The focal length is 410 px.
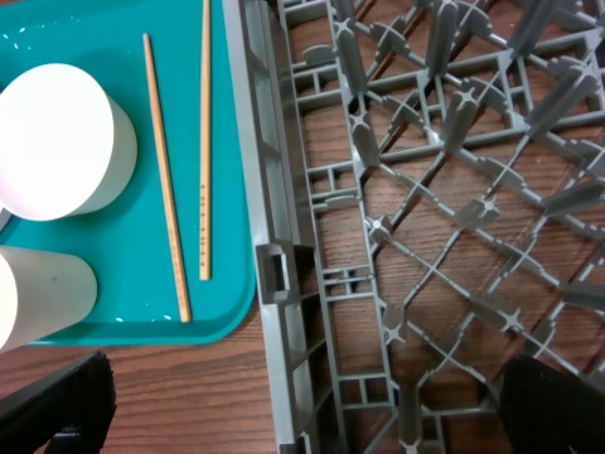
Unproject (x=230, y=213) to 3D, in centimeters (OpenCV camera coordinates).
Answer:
(-5.6, -1.0, 31.7)

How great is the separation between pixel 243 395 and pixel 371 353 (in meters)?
0.101

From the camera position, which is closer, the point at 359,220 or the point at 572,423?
the point at 572,423

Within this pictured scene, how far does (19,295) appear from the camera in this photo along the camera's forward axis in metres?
0.257

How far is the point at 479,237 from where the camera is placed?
0.272 metres

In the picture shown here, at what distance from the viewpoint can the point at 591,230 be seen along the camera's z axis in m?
0.243

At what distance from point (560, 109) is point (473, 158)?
2.32 inches

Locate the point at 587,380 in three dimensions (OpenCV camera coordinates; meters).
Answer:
(0.174, 0.094, 0.246)

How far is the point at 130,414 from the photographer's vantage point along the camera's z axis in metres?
0.325

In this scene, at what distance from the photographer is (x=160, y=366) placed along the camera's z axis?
322 millimetres

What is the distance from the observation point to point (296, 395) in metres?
0.204

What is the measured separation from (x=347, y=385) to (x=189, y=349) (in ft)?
0.408

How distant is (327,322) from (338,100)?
15.9 cm

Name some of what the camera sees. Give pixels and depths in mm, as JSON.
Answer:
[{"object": "grey rack", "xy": [475, 189], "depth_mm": 276}]

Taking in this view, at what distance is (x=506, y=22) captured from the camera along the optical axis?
27.9 cm

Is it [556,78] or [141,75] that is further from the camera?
[141,75]

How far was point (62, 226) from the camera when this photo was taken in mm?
353

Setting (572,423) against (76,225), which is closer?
(572,423)
